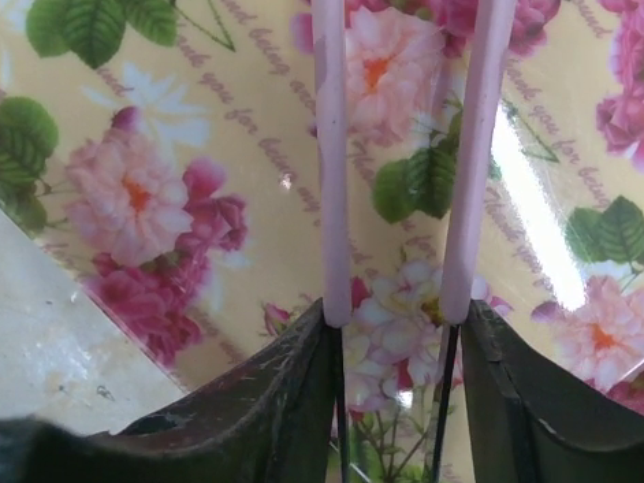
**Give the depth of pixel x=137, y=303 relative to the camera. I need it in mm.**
150 millimeters

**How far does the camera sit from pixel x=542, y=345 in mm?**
153 millimeters

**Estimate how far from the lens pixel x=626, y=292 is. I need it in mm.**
148 millimeters

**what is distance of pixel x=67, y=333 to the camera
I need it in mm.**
166 millimeters

